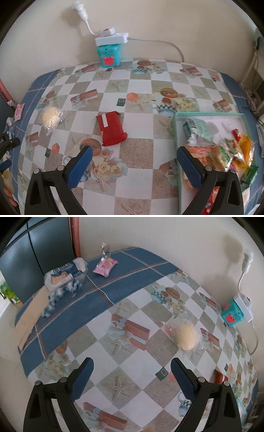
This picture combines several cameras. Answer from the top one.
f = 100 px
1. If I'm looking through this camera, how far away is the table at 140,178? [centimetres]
16.3 centimetres
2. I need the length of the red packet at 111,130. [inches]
2.7 inches
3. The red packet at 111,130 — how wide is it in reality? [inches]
1.8 inches
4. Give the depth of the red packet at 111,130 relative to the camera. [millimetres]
188 millimetres
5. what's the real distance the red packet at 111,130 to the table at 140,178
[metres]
0.106 metres
